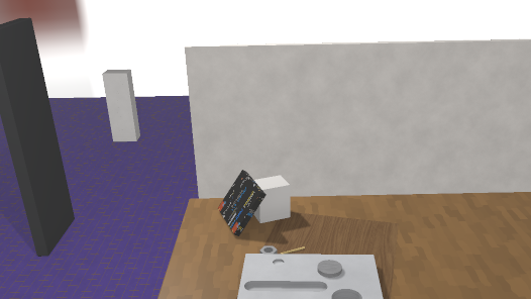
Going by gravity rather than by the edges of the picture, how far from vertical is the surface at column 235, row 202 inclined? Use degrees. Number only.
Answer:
37
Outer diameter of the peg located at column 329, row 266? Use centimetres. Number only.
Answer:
3.8
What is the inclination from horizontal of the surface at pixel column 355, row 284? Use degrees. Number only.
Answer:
1
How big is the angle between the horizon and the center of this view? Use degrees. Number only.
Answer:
21
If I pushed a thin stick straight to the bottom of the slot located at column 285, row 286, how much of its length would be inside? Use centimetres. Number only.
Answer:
0.9
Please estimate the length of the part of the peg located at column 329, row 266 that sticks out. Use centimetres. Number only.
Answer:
0.7
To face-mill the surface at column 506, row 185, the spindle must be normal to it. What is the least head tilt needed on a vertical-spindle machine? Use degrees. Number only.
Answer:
90
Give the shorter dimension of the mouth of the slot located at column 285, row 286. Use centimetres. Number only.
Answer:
2.6
